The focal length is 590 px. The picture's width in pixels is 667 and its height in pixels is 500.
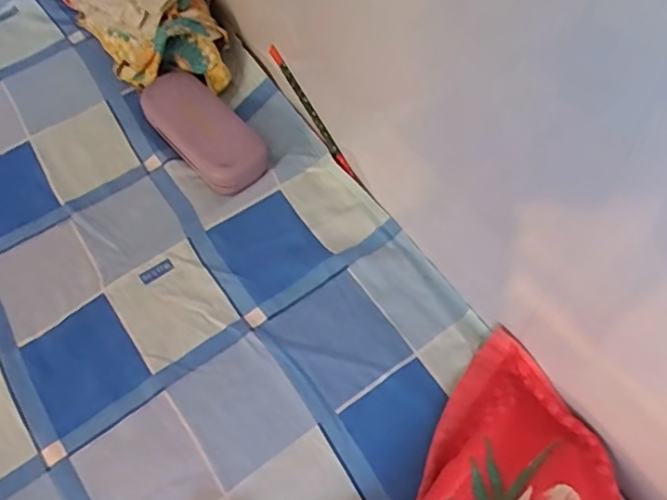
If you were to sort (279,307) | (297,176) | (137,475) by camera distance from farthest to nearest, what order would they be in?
(297,176) > (279,307) > (137,475)

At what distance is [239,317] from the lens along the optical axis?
20.87 inches

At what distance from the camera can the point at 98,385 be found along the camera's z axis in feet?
1.67

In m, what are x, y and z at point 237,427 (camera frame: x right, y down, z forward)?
(-0.078, 0.146, 0.485)

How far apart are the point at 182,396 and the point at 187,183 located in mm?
218

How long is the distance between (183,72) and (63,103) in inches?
6.65

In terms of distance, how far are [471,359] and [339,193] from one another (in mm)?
208

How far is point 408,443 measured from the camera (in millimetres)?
466

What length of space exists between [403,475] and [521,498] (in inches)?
3.61

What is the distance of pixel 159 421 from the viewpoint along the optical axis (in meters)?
0.49

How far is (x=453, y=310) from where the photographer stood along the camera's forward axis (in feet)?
1.70

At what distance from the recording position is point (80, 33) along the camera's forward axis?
0.69 m

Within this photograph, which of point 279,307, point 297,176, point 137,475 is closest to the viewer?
point 137,475

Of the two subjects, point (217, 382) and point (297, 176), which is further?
point (297, 176)

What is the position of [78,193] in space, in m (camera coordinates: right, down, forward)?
(-0.263, -0.058, 0.627)

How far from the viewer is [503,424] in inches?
17.73

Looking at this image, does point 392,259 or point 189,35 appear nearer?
point 392,259

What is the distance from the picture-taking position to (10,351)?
529mm

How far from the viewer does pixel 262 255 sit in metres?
0.56

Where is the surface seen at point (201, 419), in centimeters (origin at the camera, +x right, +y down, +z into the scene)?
(-10.9, 14.0, 49.2)

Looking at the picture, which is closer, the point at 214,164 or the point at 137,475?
the point at 137,475

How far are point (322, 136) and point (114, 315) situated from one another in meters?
0.26

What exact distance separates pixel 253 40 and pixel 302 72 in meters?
0.07
